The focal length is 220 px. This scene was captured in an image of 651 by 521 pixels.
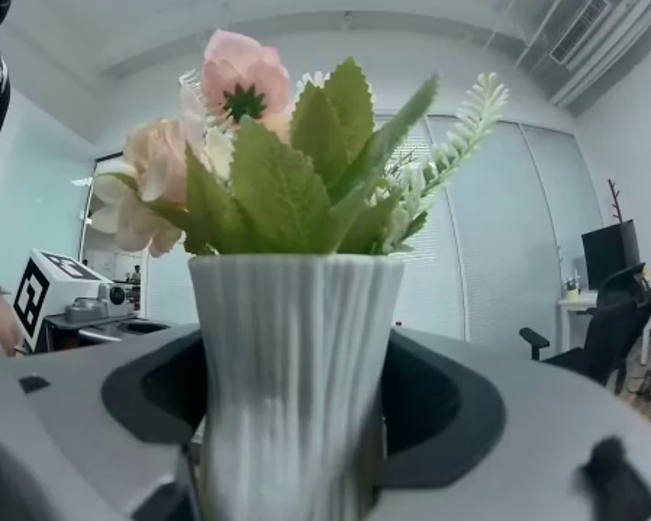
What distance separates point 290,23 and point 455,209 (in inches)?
85.52

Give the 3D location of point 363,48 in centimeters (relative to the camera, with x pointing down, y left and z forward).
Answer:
(-192.3, -43.0, 146.5)

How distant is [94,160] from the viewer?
4.226 ft

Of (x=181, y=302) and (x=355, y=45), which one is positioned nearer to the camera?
(x=181, y=302)

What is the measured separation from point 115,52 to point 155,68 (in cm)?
48.3

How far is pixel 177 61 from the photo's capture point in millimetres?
1349

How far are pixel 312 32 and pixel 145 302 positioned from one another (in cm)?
282.0

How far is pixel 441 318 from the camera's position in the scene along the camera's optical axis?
1.387 m

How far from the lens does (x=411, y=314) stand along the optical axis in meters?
1.374

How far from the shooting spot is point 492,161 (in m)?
1.457

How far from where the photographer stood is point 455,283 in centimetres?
140.0

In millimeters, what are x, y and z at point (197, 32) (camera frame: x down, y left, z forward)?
(-1998, 1092, 1085)

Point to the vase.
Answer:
(292,385)

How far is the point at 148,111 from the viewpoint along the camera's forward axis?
4.344 ft

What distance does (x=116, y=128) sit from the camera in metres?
1.303

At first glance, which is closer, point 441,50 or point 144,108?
point 144,108

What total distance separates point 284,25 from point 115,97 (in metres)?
2.042

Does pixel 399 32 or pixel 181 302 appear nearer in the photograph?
pixel 181 302
